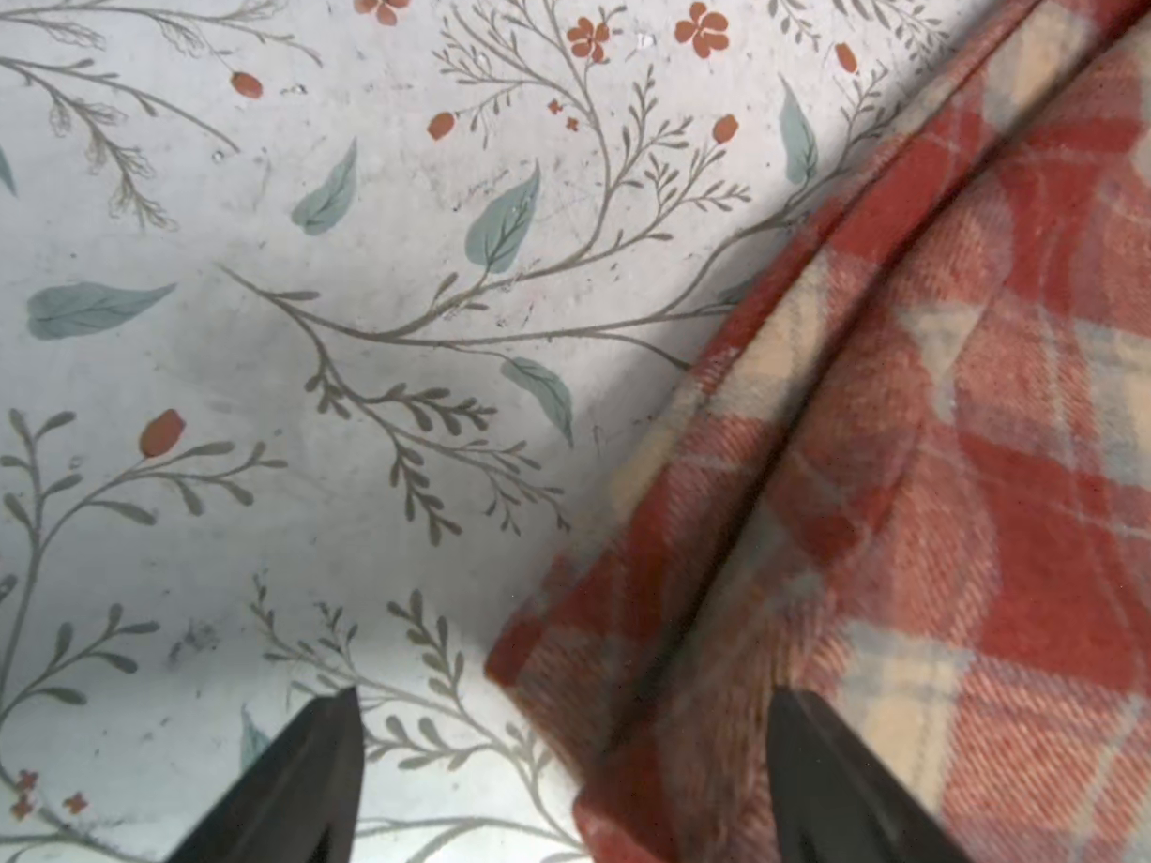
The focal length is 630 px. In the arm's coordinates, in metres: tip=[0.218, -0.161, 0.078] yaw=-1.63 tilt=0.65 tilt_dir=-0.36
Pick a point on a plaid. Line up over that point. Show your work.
Plaid: pixel (1036, 488)
Going straight down, the gripper lands at: (497, 623)
Offset right in the image ≈ 0.131 m
Offset up in the image ≈ 0.030 m
Image right, in the arm's axes = (cos(yaw), sin(yaw)) = (cos(-1.63), sin(-1.63)) = (-0.059, -0.998)
Image up, in the arm's axes = (-sin(yaw), cos(yaw)) = (0.998, -0.059)
Move = offset right * image right + offset up * image up = 0.131 * (-0.059, -0.998) + 0.030 * (0.998, -0.059) = (0.022, -0.133) m
Goal = tip + move = (0.218, -0.161) + (0.022, -0.133) = (0.240, -0.294) m
Distance to move = sqrt(0.022^2 + (-0.133)^2) = 0.135 m
Lined up already (within 0.02 m)? 0.135 >= 0.02, so no
